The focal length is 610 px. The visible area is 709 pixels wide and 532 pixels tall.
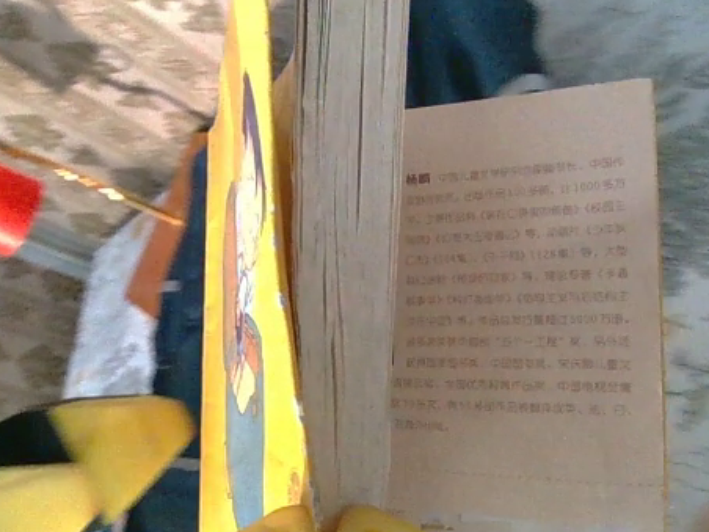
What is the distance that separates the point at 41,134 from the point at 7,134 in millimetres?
44

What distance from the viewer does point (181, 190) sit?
0.686 meters

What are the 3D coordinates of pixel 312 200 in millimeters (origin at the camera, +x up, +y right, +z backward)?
(9, -6, -87)

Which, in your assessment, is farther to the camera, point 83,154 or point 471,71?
point 83,154

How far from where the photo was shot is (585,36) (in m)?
0.366

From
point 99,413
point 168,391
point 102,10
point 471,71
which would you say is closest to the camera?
point 99,413

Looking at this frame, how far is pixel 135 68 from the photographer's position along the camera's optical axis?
0.643 meters

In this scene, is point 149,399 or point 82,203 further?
point 82,203

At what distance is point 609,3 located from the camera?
1.188ft

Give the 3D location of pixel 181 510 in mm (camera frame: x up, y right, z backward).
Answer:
(-168, -119, -404)

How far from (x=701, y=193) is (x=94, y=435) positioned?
0.945 feet

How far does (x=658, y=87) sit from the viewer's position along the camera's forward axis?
1.049 ft

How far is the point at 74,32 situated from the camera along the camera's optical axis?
60.5 centimetres

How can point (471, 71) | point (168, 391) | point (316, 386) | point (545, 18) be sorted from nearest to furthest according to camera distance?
point (316, 386), point (471, 71), point (545, 18), point (168, 391)

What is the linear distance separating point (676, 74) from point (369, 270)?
28.7cm

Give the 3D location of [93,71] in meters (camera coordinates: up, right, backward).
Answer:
(0.207, -0.279, -0.648)

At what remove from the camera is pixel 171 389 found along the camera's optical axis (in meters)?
0.460

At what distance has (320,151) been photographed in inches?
3.45

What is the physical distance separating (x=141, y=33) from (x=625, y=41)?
1.491 feet

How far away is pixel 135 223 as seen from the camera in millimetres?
818

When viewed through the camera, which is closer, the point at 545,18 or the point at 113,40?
the point at 545,18

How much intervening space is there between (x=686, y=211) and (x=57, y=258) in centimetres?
86.5

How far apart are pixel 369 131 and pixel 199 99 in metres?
0.637
